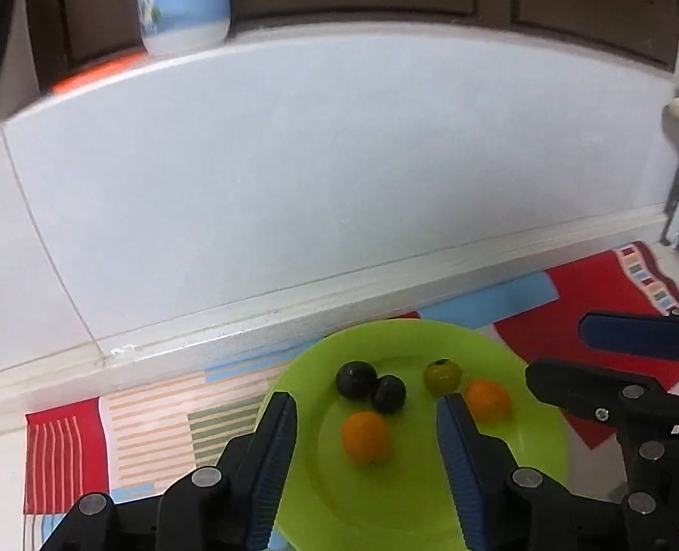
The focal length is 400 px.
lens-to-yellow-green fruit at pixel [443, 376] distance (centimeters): 27.7
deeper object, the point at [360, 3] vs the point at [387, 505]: point at [360, 3]
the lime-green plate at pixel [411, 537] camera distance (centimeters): 20.1
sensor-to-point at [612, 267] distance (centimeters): 39.2
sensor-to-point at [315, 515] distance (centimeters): 21.1
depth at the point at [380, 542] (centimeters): 19.7
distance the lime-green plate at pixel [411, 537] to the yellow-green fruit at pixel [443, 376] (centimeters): 11.9
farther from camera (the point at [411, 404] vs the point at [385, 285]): point at [385, 285]
